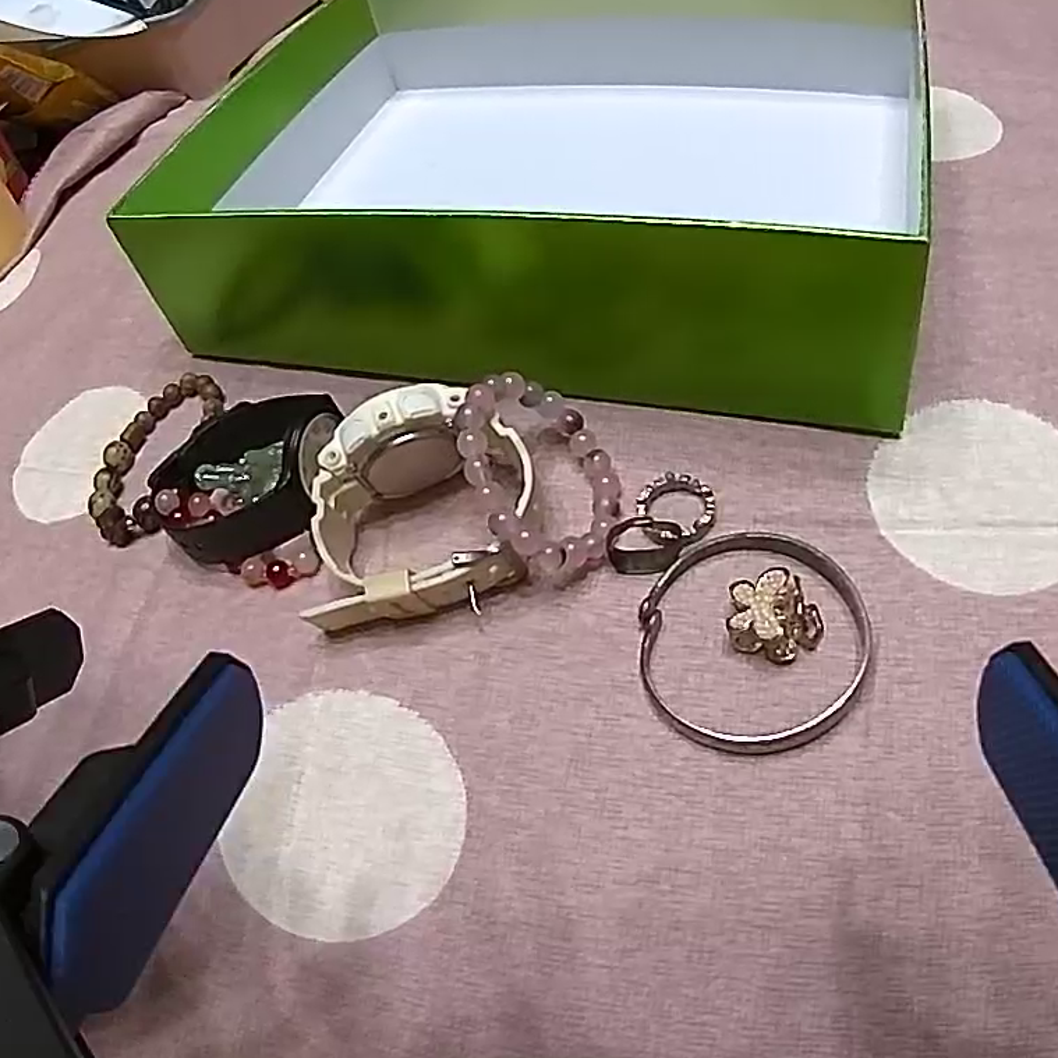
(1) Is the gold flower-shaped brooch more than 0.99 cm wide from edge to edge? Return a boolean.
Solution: True
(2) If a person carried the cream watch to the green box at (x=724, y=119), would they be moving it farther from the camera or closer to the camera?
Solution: Farther
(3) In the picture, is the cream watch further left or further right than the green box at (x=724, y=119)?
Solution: Left
